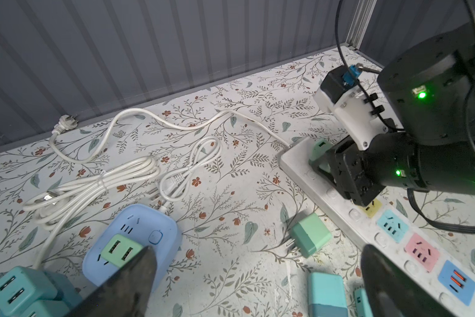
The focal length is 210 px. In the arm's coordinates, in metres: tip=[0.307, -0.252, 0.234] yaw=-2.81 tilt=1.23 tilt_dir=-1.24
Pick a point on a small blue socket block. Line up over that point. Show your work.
Small blue socket block: at (141, 229)
Where the gripper would land: (253, 316)
Offset right in the picture ≈ -0.157 m
Offset up in the picture ≈ 0.087 m
Picture right, in the arm's axes = (cos(yaw), sin(yaw)) = (cos(-2.81), sin(-2.81)) = (-0.946, -0.326)
Picture up, in the arm's axes = (-sin(yaw), cos(yaw)) = (0.326, -0.946)
Move = offset right × picture right + offset up × picture up = -0.157 × (-0.946, -0.326) + 0.087 × (0.326, -0.946) = (0.177, -0.031) m
Target = tip + move = (0.307, -0.252) + (0.177, -0.031) = (0.484, -0.283) m
Distance to move = √(0.177² + (-0.031)²) = 0.180 m
Lined up before moving (within 0.02 m)? 0.180 ≥ 0.02, so no
